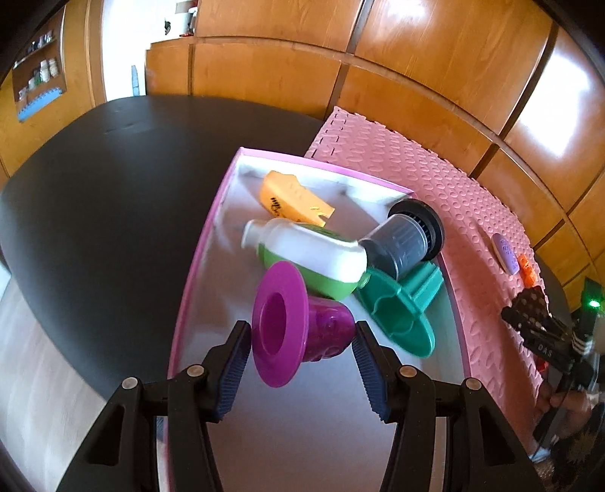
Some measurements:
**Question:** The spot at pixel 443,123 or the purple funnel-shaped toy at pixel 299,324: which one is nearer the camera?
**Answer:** The purple funnel-shaped toy at pixel 299,324 is in front.

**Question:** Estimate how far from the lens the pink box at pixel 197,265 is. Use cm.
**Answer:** Looks like 12.8 centimeters.

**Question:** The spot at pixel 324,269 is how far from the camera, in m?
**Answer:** Around 0.117 meters.

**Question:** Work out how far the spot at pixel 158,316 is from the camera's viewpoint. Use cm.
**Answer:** I'd say 15.8 centimeters.

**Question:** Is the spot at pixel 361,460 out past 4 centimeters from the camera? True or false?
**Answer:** true

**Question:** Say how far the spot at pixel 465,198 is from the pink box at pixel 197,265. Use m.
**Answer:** approx 0.445 meters

